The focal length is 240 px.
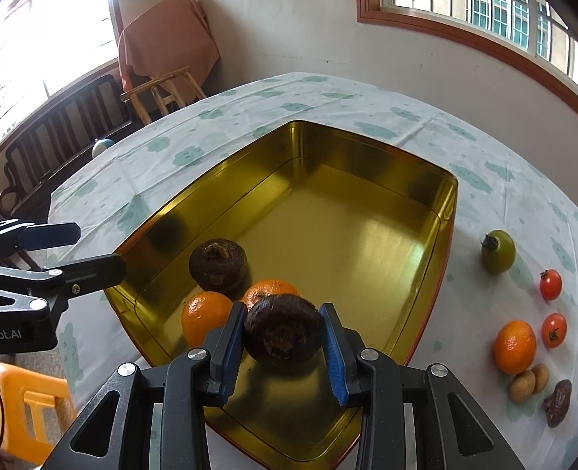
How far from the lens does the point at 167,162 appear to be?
29.4cm

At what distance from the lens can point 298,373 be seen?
0.125m

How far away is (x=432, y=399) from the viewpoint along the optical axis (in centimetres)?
5.0

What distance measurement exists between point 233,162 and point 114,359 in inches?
7.34

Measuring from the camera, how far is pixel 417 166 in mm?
185

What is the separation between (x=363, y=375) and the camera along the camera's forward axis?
6.9cm

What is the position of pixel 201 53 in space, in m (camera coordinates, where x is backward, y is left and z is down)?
(-1.563, 0.747, -1.617)

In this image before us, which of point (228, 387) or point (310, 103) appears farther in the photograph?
point (310, 103)

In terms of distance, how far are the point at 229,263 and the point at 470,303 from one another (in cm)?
18.4

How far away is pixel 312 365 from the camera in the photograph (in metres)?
0.128

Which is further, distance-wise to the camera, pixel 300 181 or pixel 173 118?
pixel 173 118

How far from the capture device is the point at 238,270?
155mm

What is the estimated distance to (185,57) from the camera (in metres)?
1.503

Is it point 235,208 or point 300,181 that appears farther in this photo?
point 300,181

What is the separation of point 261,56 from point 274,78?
1.116 m

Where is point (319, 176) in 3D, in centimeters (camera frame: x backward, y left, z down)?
(-24.2, -3.2, -6.0)

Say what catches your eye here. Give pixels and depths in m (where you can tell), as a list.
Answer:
- dark brown fruit (218, 263): 0.150 m
- dark wrinkled fruit (556, 402)
- gold tray (358, 224): 0.199 m
- green tomato (497, 251)

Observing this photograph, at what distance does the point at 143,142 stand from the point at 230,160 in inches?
11.84
